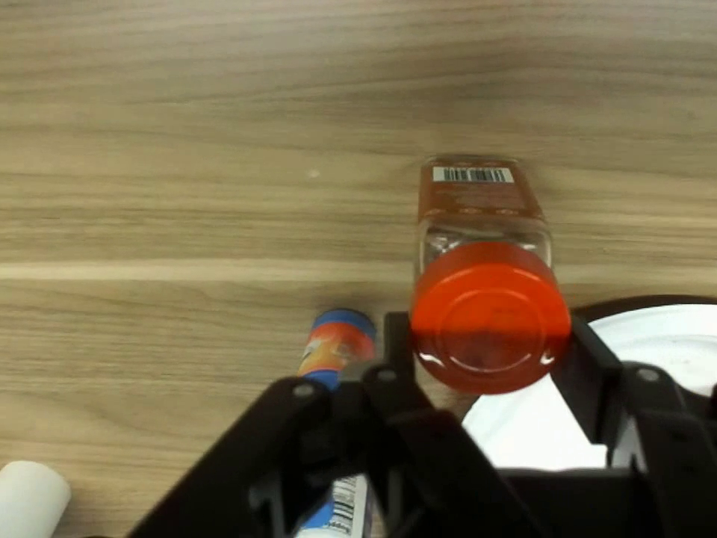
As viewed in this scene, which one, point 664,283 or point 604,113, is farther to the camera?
point 664,283

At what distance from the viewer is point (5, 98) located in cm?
24.4

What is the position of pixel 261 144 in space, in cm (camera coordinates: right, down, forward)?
(-4.2, -5.4, 24.2)

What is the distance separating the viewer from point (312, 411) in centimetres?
11.1

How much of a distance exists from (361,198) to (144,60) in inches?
4.16

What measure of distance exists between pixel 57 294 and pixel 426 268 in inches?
8.52

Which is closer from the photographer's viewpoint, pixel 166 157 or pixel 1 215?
pixel 166 157

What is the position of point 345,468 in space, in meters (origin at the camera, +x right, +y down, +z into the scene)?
(-0.003, 0.043, 0.119)

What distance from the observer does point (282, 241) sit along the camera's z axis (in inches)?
10.34

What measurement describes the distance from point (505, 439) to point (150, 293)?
0.646 feet

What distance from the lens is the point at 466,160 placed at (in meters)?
0.23

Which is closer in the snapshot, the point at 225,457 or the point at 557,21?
the point at 225,457

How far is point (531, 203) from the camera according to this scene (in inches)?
7.16

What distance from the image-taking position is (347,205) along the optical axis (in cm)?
25.0

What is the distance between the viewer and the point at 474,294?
0.14 meters

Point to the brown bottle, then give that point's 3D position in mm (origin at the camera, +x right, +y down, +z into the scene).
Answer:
(487, 272), at (34, 1, 142)

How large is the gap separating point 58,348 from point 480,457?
0.28 meters

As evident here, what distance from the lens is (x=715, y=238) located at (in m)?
0.24
